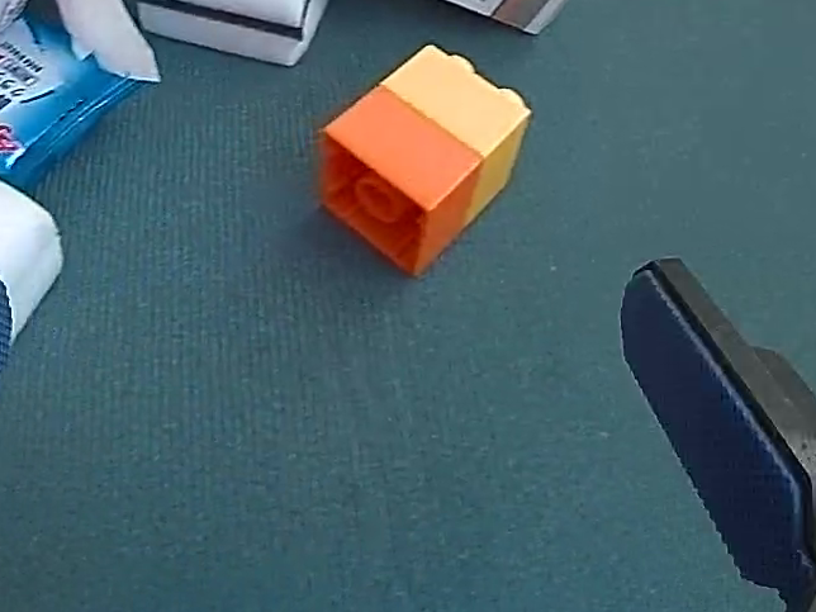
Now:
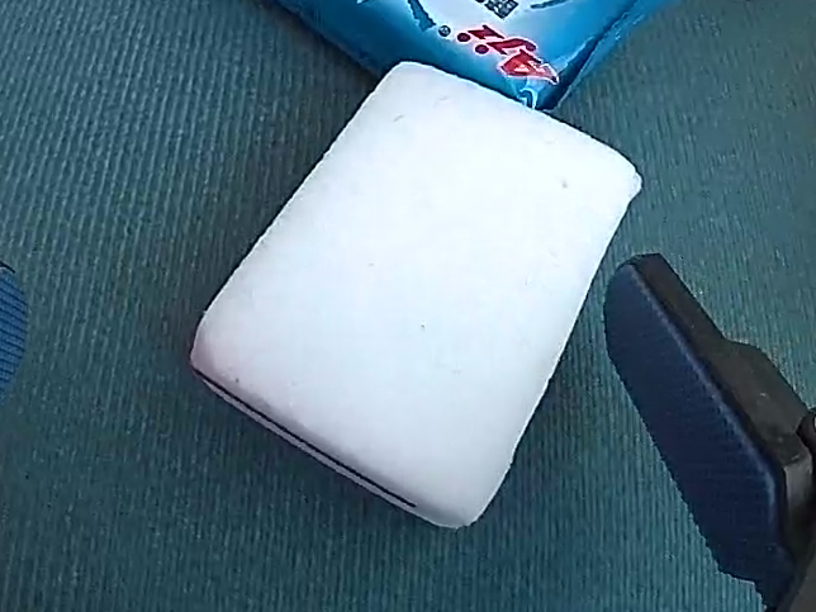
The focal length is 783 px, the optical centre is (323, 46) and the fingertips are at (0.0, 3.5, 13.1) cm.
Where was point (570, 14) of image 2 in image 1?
[47, 104]
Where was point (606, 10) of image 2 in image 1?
[74, 99]
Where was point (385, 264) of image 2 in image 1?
out of view
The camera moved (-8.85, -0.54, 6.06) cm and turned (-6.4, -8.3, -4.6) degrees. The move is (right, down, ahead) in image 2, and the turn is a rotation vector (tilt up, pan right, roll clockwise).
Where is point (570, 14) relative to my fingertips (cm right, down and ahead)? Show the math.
In image 1: (47, 104)
Lens distortion: small
Corrected for the turn = (47, 104) rotated by (6.4, 8.3, 4.6) degrees = (169, -1)
Disparity in x = 169 - 570 = -401 px
Pixels from centre = 169 - 323 = -154 px
Depth = (focal length * move right - pixels from centre * move ahead) / disparity = (783 * (-8.85) - (-154) * 6.06) / (-401) = (-6929.55 - (-933.24)) / (-401) = -5996.31 / (-401) = 15.0 cm
Right of the camera: about 4.9 cm
Down from the camera: about -0.6 cm
Offset = (right, down, depth) - fingertips = (4.9, -0.6, 15.0) - (0.0, 3.5, 13.1) = (4.9, -4.1, 1.9) cm
Between the fingers? no
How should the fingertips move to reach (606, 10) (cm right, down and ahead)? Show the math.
In image 1: (74, 99)
Lens distortion: small
Corrected for the turn = (74, 99) rotated by (6.4, 8.3, 4.6) degrees = (194, -4)
Disparity in x = 194 - 606 = -412 px
Pixels from centre = 194 - 323 = -129 px
Depth = (focal length * move right - pixels from centre * move ahead) / disparity = (783 * (-8.85) - (-129) * 6.06) / (-412) = (-6929.55 - (-781.74)) / (-412) = -6147.81 / (-412) = 14.9 cm
Right of the camera: about 5.6 cm
Down from the camera: about -0.7 cm
Offset = (right, down, depth) - fingertips = (5.6, -0.7, 14.9) - (0.0, 3.5, 13.1) = (5.6, -4.2, 1.8) cm
Between the fingers? no
